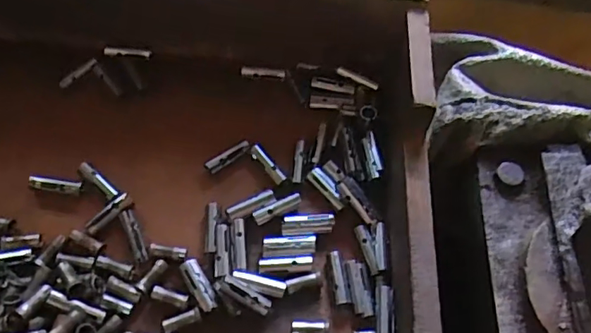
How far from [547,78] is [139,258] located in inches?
13.01

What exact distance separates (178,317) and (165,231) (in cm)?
6.8

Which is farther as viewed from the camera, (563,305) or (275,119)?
(275,119)

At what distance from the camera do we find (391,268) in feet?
1.244

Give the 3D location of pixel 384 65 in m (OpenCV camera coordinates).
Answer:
(0.072, -0.082, 0.446)

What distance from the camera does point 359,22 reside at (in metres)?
0.450

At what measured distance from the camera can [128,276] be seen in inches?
14.41

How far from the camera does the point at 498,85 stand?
42.8cm

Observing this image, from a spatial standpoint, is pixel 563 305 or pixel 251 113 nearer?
pixel 563 305

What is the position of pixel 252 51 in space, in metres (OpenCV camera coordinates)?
(-0.037, -0.097, 0.460)

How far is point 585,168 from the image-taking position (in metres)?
0.376

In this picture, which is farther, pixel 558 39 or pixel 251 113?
pixel 558 39

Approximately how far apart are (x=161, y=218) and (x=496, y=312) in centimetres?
24.0

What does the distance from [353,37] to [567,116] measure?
6.84 inches

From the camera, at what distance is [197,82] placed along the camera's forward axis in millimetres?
451

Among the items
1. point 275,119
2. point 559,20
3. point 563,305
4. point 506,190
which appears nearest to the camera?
point 563,305

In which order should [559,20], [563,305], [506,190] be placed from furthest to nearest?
[559,20] → [506,190] → [563,305]

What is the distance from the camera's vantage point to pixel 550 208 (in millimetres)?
366

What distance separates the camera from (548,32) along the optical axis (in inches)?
24.79

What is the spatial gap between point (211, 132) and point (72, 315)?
0.172 m

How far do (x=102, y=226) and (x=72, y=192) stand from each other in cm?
3.9

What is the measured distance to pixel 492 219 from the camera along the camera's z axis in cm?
38.2

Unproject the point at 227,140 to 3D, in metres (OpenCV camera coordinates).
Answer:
(-0.054, -0.021, 0.438)
